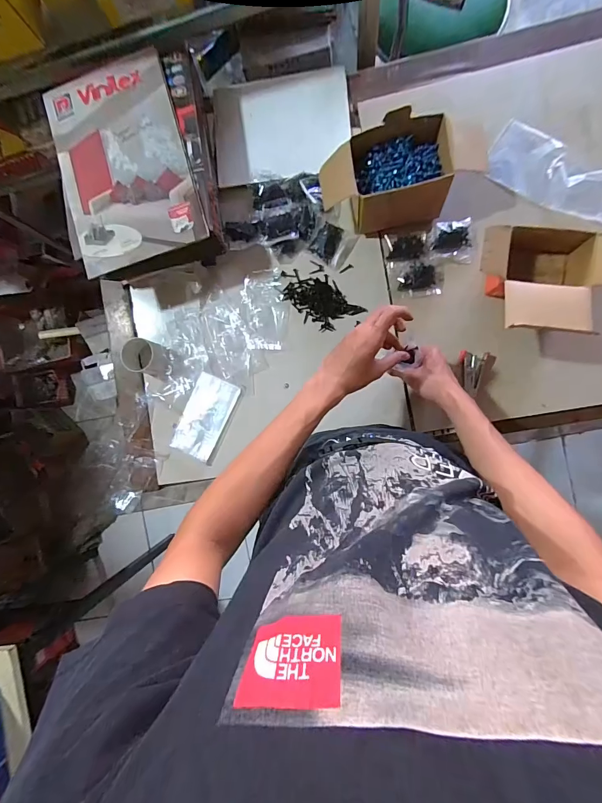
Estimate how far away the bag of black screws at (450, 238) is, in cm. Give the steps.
Edge pixels: (454, 221), (454, 262)
Real size ≈ 7.0 cm
Size in the image = 262 - 221 = 41 px
Focal length ≈ 360 px
Depth = focal length × real size / size in the image = 360 × 7.0 / 41 = 61.5 cm
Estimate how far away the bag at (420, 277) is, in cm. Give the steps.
Edge pixels: (397, 279), (443, 279)
Real size ≈ 7.9 cm
Size in the image = 443 - 397 = 46 px
Depth = focal length × real size / size in the image = 360 × 7.9 / 46 = 61.8 cm
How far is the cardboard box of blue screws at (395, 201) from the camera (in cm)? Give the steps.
Edge pixels: (320, 169), (485, 169)
Real size ≈ 27.0 cm
Size in the image = 485 - 320 = 165 px
Depth = focal length × real size / size in the image = 360 × 27.0 / 165 = 58.9 cm
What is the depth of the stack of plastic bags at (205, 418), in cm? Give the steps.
Edge pixels: (222, 379), (188, 455)
Real size ≈ 15.3 cm
Size in the image = √((222 - 188)² + (455 - 379)²) = 83 px
Depth = focal length × real size / size in the image = 360 × 15.3 / 83 = 66.4 cm
